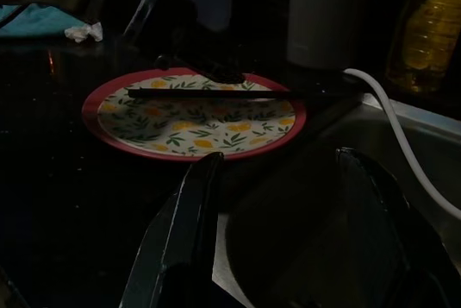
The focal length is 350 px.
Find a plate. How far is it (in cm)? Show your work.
Location: (186, 129)
Endpoints: (83, 114), (305, 114)
Size in the image = 305 - 83 = 222 px
Physical size ≈ 21.6 cm
Depth = focal length × physical size / size in the image = 350 × 21.6 / 222 = 34.1 cm
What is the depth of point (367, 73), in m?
0.500
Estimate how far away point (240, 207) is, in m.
0.310
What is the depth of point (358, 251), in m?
0.087
